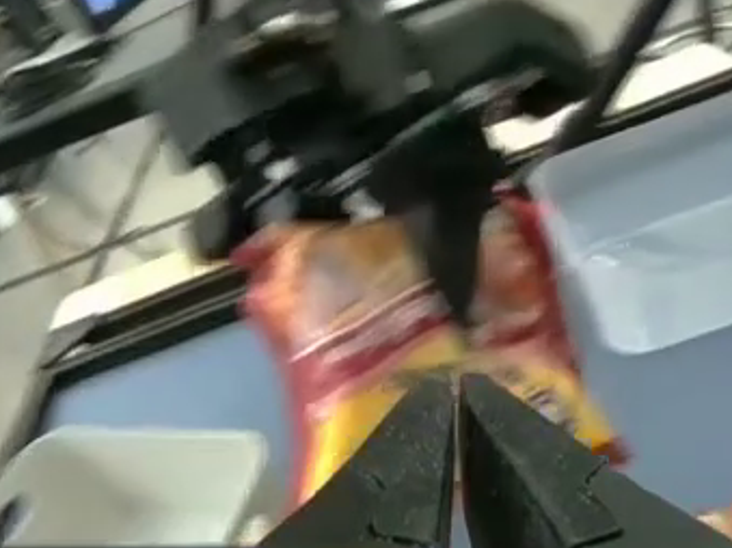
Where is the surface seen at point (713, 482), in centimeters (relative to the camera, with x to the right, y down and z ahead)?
(17.8, 10.7, 34.8)

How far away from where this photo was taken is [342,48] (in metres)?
0.253

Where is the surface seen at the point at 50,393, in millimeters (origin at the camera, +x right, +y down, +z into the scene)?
(-289, 110, 648)

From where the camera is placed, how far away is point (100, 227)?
322.0 centimetres

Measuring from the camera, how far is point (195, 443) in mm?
414

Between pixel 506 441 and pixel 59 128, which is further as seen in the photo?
pixel 59 128

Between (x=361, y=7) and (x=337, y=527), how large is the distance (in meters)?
0.238

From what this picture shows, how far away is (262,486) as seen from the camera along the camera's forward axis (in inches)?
14.44

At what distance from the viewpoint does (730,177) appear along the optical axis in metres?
0.523

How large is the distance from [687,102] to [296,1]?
47.9 centimetres

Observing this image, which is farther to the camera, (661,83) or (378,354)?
(661,83)

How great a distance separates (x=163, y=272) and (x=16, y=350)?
7.155 feet

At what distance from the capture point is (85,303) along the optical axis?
74.5cm

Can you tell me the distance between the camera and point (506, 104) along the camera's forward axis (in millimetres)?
249

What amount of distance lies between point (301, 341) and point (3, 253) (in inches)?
142.23

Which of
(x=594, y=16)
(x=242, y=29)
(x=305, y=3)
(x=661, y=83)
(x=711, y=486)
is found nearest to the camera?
(x=242, y=29)

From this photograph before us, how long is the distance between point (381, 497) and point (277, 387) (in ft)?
1.586

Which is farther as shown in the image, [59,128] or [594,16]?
[594,16]

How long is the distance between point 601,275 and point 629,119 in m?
0.296

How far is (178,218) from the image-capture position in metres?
2.963

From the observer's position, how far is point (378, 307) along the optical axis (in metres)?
0.233

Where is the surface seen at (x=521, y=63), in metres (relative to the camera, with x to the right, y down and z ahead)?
(0.050, -0.067, 0.221)

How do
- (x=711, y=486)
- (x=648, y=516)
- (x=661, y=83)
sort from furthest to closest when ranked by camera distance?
(x=661, y=83)
(x=711, y=486)
(x=648, y=516)
